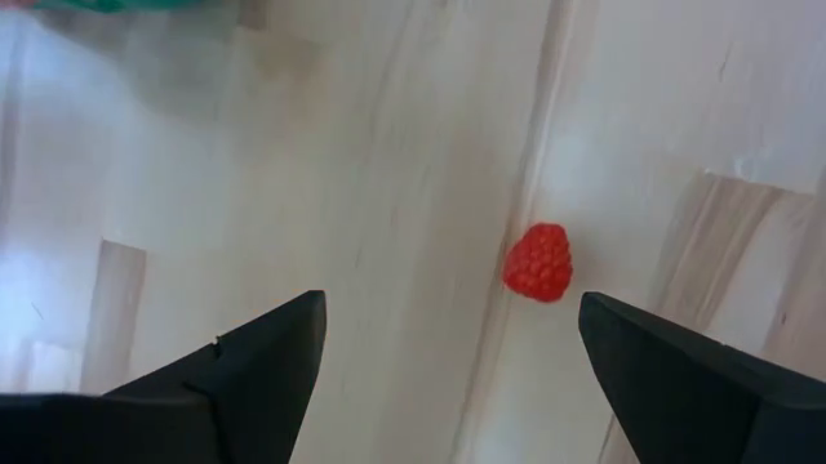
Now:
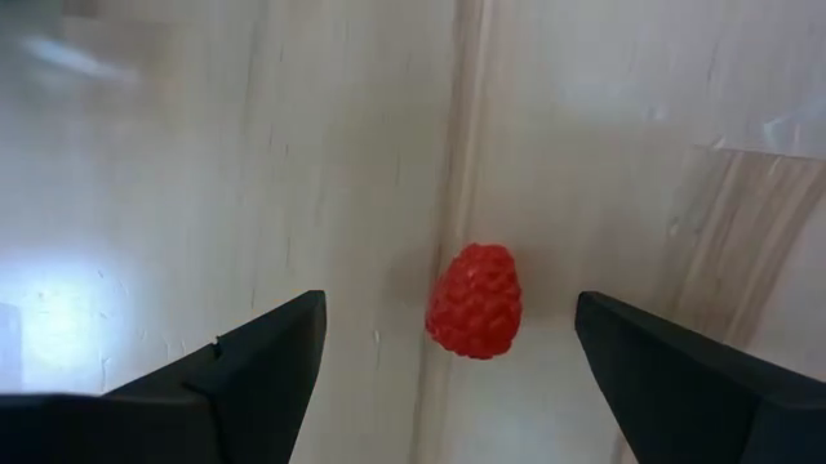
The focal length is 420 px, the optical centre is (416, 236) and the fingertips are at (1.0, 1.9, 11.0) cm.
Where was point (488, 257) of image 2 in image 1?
[553, 231]
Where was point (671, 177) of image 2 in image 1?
[674, 190]
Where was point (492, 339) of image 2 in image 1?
[556, 285]
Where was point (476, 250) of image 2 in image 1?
[544, 226]
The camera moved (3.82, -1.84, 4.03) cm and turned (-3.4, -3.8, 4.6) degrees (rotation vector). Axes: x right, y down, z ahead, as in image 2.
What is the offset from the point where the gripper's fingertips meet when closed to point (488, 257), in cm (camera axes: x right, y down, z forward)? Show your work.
Match in image 1: (553, 231)
Lens distortion: small
Without the rotation = (553, 231) rotated by (3.4, 3.8, -4.6) degrees = (583, 193)
Parallax in x = 583 − 488 = 95 px
Pixels from centre = 583 − 416 = 167 px
Depth = (focal length × move right − pixels from centre × move ahead) ÷ parallax = (420 × 3.82 − 167 × 4.03) ÷ 95 = (1604.4 − 673.01) ÷ 95 = 931.39 ÷ 95 = 9.8 cm
Right of the camera = (x − centre x) × depth ÷ focal length = (488 − 416) × 9.8 ÷ 420 = 1.7 cm
Down from the camera = (y − centre y) × depth ÷ focal length = (257 − 236) × 9.8 ÷ 420 = 0.5 cm
Offset = (right, down, depth) − fingertips = (1.7, 0.5, 9.8) − (1.0, 1.9, 11.0) = (0.7, -1.4, -1.2) cm
Between the fingers? maybe
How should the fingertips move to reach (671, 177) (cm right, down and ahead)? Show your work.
Match in image 1: (674, 190)
Lens distortion: small
Without the rotation = (674, 190) rotated by (3.4, 3.8, -4.6) degrees = (711, 139)
Parallax in x = 711 − 671 = 40 px
Pixels from centre = 711 − 416 = 295 px
Depth = (focal length × move right − pixels from centre × move ahead) ÷ parallax = (420 × 3.82 − 295 × 4.03) ÷ 40 = (1604.4 − 1188.85) ÷ 40 = 415.55 ÷ 40 = 10.4 cm
Right of the camera = (x − centre x) × depth ÷ focal length = (671 − 416) × 10.4 ÷ 420 = 6.3 cm
Down from the camera = (y − centre y) × depth ÷ focal length = (177 − 236) × 10.4 ÷ 420 = -1.5 cm
Offset = (right, down, depth) − fingertips = (6.3, -1.5, 10.4) − (1.0, 1.9, 11.0) = (5.3, -3.4, -0.6) cm
Between the fingers? no
